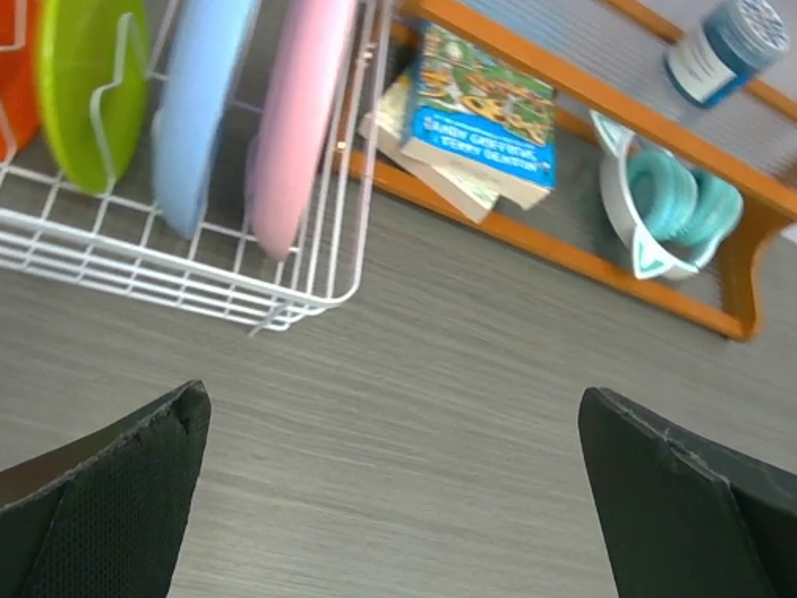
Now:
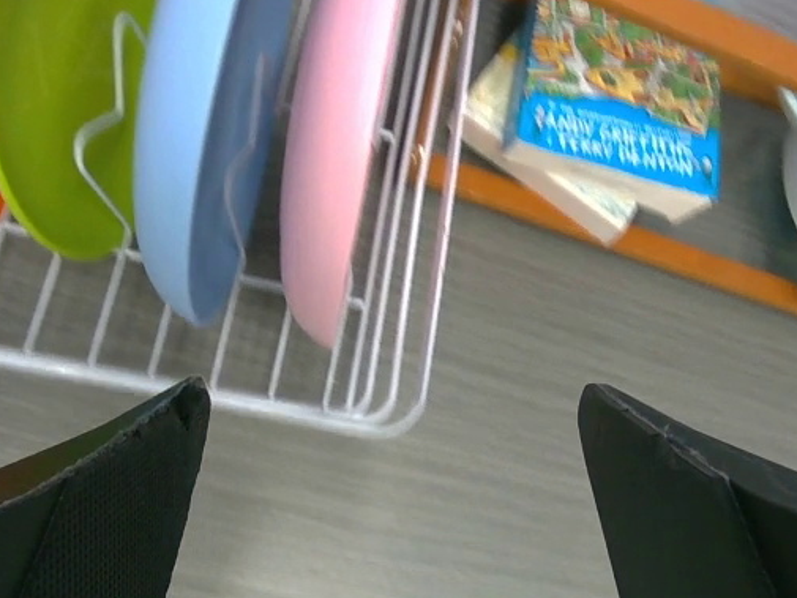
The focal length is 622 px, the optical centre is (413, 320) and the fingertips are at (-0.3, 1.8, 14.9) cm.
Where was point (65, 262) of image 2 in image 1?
[62, 191]
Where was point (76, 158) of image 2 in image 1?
[91, 111]
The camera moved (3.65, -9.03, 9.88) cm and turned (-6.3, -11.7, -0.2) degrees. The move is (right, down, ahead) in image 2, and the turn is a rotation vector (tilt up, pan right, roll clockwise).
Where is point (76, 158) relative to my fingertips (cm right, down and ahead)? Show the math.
In image 1: (91, 111)
Lens distortion: small
Corrected for the turn = (91, 111) rotated by (6.3, 11.7, 0.2) degrees = (230, 51)
Parallax in x = 230 - 76 = 154 px
Pixels from centre = 230 - 413 = -183 px
Depth = (focal length * move right - pixels from centre * move ahead) / parallax = (622 * 3.65 - (-183) * 9.88) / 154 = (2270.3 - (-1808.04)) / 154 = 4078.34 / 154 = 26.5 cm
Right of the camera: about -14.5 cm
Down from the camera: about -7.0 cm
Offset = (right, down, depth) - fingertips = (-14.5, -7.0, 26.5) - (-0.3, 1.8, 14.9) = (-14.2, -8.8, 11.6) cm
Is that point where the fingertips would close? no
